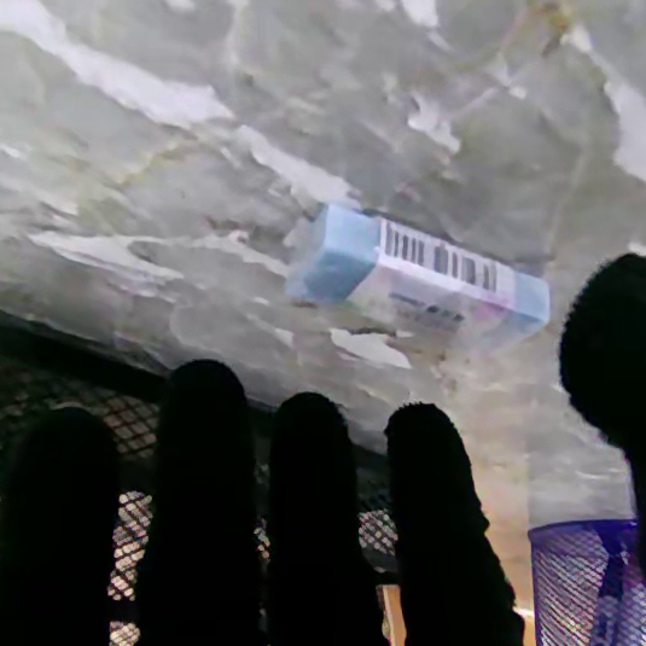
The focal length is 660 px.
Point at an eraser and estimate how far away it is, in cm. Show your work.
Pixel: (424, 284)
Edge pixels: (301, 246), (548, 317)
Span in the image = sqrt((548 - 301)^2 + (317 - 246)^2) = 257 px
True span ≈ 5.1 cm
Depth = focal length * true span / span in the image = 660 * 5.1 / 257 = 13.1 cm
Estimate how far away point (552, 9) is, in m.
0.081
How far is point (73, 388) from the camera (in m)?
0.181
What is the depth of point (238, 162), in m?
0.111
